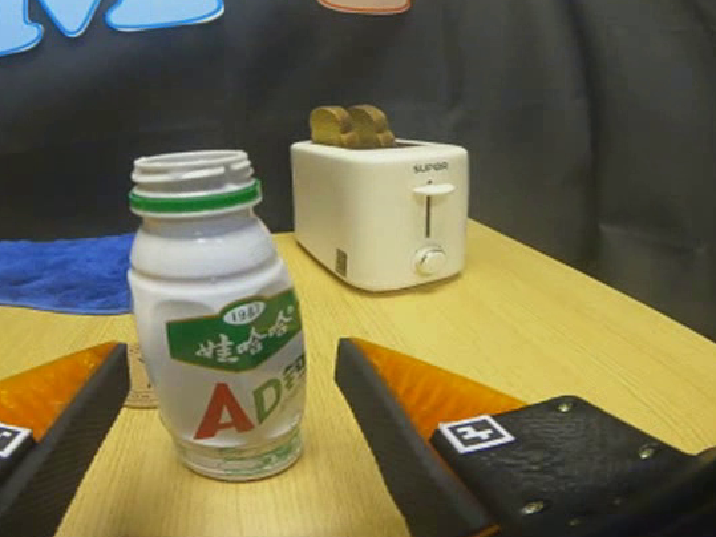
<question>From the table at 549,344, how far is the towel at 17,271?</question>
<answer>51.0 cm</answer>
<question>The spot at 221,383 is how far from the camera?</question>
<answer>14.3 cm</answer>
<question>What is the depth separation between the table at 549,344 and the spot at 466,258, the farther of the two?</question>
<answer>17.3 cm</answer>
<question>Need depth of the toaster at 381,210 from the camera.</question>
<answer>34.8 cm</answer>
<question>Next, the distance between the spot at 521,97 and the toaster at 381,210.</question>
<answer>40.4 cm</answer>
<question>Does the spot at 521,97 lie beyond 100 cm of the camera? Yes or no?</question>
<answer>No</answer>
